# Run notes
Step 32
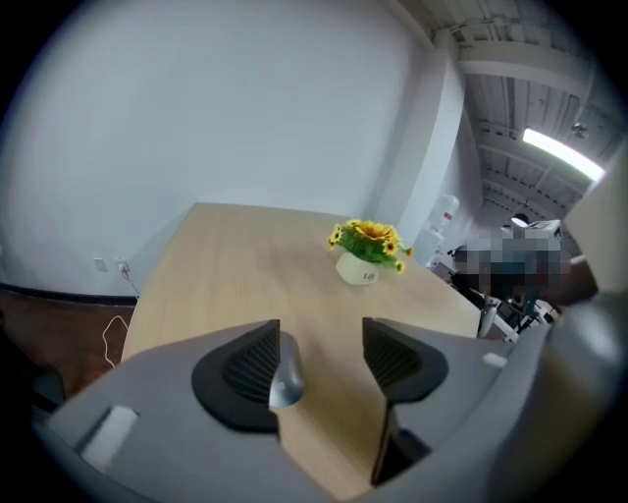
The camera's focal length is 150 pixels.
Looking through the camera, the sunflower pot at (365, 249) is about 36.5 cm away.
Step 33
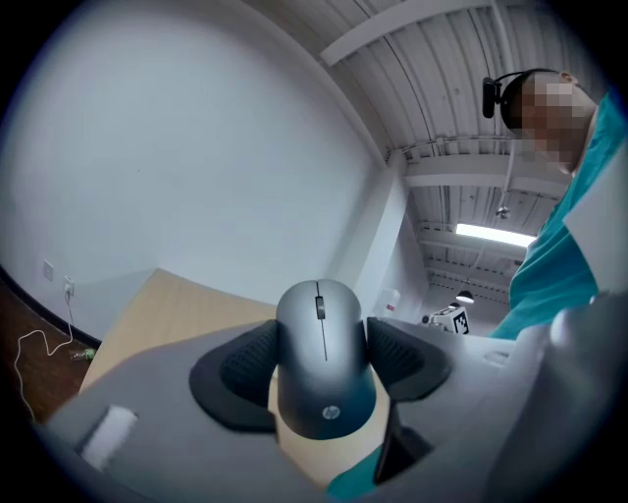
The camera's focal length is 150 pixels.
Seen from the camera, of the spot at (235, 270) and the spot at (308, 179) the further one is the spot at (308, 179).
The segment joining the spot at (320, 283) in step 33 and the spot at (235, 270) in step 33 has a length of 91.0 cm.
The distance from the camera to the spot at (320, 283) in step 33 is 10.3 cm.
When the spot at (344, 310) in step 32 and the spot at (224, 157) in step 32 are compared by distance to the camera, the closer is the spot at (344, 310) in step 32.
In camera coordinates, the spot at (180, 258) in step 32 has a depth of 28.5 cm.
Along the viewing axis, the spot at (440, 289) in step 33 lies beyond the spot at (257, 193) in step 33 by 352.8 cm.
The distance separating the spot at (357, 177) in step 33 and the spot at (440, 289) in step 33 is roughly 548.1 cm.
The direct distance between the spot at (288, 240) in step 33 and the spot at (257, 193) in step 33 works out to 38.5 cm.
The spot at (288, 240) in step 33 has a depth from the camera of 106.0 cm.
